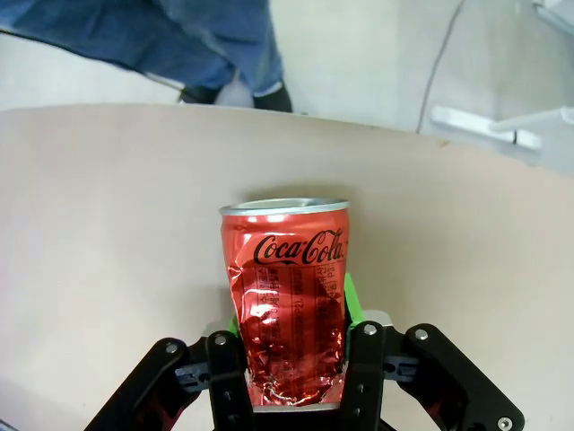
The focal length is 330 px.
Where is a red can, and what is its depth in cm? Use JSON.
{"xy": [283, 244], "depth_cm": 10.4}
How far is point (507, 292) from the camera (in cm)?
15.1
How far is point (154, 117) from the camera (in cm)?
14.6
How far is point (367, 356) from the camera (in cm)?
9.4
